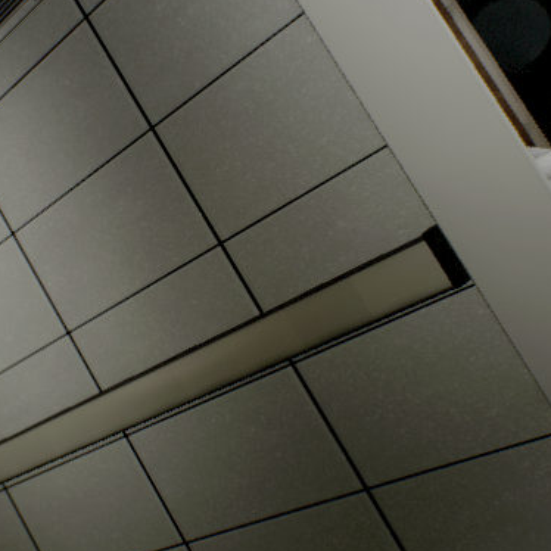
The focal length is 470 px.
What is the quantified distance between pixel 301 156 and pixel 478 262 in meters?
0.60

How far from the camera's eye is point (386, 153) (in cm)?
147

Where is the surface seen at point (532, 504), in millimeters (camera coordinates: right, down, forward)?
(755, 669, 1690)

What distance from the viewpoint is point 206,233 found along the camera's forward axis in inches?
66.0

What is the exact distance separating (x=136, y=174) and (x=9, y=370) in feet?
3.75

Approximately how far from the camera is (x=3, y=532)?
7.76 feet

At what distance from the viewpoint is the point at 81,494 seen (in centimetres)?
216

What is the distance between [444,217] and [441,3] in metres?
5.34

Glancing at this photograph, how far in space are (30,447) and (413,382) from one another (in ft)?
5.41

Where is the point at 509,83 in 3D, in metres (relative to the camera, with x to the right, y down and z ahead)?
(2.75, -2.34, 5.84)

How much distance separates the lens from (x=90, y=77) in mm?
1602

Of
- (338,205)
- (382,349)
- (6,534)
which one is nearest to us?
(338,205)

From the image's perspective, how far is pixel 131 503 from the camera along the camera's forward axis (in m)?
2.10

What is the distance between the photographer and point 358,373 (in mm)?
1697

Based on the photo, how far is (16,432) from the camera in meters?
2.17

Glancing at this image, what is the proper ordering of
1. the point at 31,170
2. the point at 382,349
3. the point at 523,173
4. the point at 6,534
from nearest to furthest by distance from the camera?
the point at 523,173, the point at 382,349, the point at 31,170, the point at 6,534

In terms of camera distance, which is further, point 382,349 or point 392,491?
point 392,491

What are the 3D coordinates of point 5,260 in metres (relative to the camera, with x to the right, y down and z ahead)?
(-1.19, -0.07, 1.92)

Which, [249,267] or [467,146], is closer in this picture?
[467,146]

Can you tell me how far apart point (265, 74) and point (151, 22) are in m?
0.46

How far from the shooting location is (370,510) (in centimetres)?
183

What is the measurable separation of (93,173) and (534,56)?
5.88 m

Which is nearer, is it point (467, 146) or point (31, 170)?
point (467, 146)
